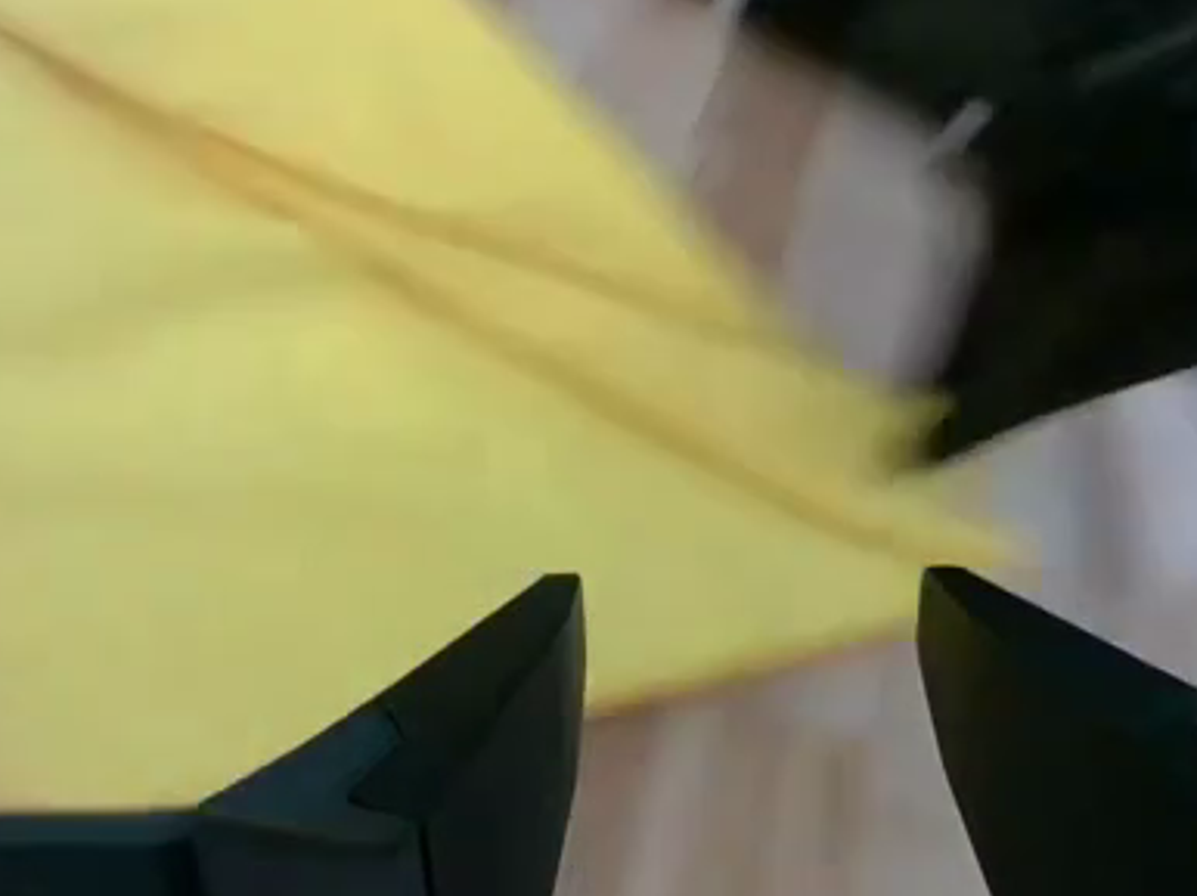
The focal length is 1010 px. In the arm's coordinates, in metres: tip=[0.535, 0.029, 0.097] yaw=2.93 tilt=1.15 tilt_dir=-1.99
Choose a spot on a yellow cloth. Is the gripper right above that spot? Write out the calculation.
Yellow cloth: at (274, 463)
Going straight down, the gripper lands at: (495, 887)
Offset right in the picture ≈ -0.055 m
Offset up in the picture ≈ 0.072 m
Picture right, in the arm's axes = (cos(yaw), sin(yaw)) = (cos(2.93), sin(2.93)) = (-0.978, 0.210)
Picture up, in the arm's axes = (-sin(yaw), cos(yaw)) = (-0.210, -0.978)
Move = offset right × picture right + offset up × picture up = -0.055 × (-0.978, 0.210) + 0.072 × (-0.210, -0.978) = (0.039, -0.082) m
Goal = tip + move = (0.535, 0.029) + (0.039, -0.082) = (0.574, -0.053) m
Distance to move = √(0.039² + (-0.082)²) = 0.091 m
Lined up (within 0.02 m)? 0.091 ≥ 0.02, so no
